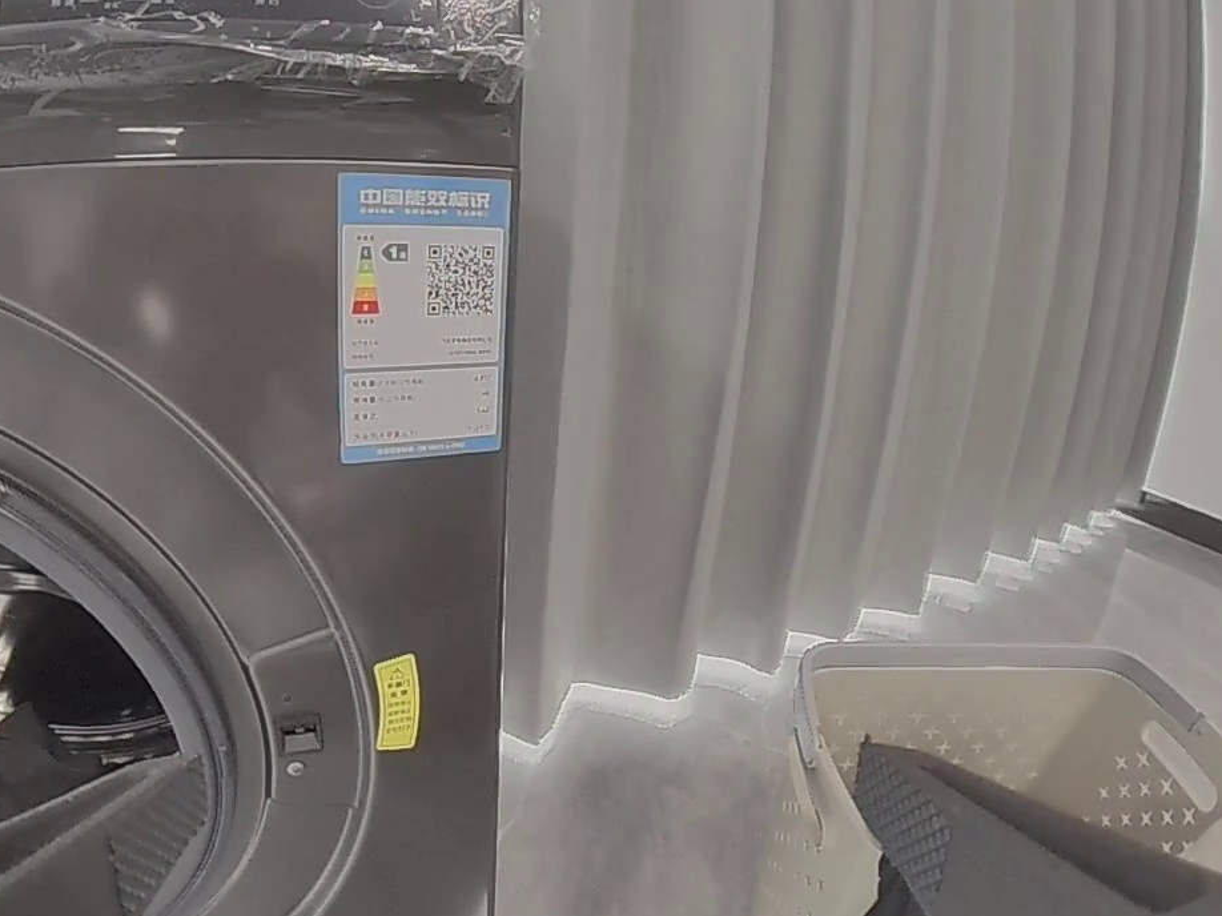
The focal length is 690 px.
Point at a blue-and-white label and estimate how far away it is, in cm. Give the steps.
Location: (421, 314)
Opposite edges: (425, 173), (425, 457)
Apparent size = 457 - 173 = 284 px
True size ≈ 11.0 cm
Distance = focal length × true size / apparent size = 690 × 11.0 / 284 = 26.7 cm
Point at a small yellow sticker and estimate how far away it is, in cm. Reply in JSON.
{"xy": [398, 702], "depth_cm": 30.6}
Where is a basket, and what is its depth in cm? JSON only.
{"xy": [999, 671], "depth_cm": 55.3}
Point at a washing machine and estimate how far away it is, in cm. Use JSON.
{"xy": [40, 268], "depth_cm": 20.8}
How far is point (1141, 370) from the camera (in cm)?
147.3
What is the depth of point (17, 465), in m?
0.230
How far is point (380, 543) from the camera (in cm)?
28.2
